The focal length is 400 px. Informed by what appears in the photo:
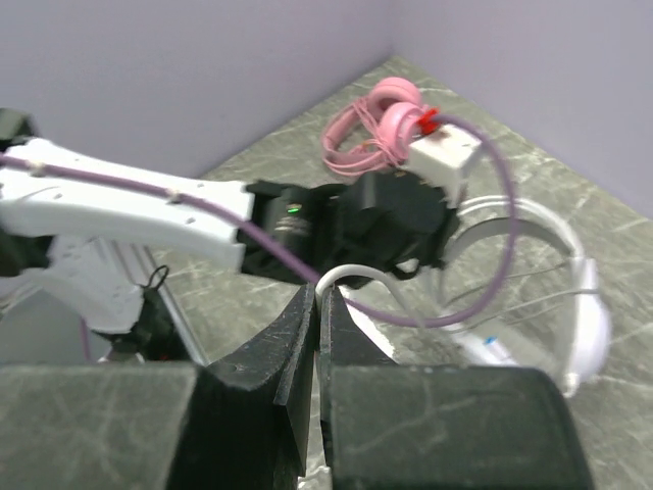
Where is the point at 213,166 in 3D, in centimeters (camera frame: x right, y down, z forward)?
(-26.1, -16.5, 87.1)

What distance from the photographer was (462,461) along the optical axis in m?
0.029

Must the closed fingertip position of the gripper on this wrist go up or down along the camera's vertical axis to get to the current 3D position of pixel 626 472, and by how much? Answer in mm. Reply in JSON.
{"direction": "down", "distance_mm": 263}

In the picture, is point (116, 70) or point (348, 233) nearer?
point (348, 233)

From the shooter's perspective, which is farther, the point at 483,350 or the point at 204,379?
the point at 483,350

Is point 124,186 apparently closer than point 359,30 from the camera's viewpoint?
Yes

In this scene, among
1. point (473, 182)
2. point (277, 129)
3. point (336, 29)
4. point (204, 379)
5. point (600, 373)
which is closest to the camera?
point (204, 379)

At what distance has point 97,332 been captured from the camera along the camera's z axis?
0.531m

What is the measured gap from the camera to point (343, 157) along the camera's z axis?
0.763 m

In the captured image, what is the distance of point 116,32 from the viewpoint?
23.74 inches

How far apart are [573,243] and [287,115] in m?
0.658

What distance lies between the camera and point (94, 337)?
27.79 inches

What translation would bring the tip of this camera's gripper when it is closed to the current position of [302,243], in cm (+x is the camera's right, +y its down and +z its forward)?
(-2.0, -1.8, 17.9)

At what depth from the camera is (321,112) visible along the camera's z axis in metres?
0.899

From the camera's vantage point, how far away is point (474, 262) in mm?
659

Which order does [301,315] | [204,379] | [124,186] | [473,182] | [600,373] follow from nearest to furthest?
[204,379]
[301,315]
[124,186]
[600,373]
[473,182]

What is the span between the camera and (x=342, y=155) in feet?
2.501

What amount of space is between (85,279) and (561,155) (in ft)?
2.545

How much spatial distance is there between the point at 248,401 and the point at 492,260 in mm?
667

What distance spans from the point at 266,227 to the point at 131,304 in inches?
12.18

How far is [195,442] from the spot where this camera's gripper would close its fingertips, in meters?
0.115

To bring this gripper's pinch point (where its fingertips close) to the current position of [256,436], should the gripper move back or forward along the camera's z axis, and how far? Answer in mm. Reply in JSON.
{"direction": "back", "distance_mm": 94}

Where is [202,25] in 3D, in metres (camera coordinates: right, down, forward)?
(-0.221, -0.366, 0.669)

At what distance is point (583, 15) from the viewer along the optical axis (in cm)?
55.8

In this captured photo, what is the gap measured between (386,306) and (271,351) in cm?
57.5

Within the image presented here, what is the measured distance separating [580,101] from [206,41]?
2.068ft

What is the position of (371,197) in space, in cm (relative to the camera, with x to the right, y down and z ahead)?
(2.7, -3.3, 29.1)
